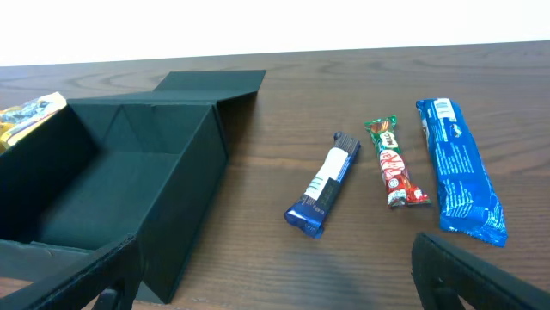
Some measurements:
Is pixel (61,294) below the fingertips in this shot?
yes
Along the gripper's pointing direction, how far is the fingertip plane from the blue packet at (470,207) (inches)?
4.7
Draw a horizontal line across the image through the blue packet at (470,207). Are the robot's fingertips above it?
no
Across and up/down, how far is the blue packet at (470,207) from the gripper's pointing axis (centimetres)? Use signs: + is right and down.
[16.4, 6.5]
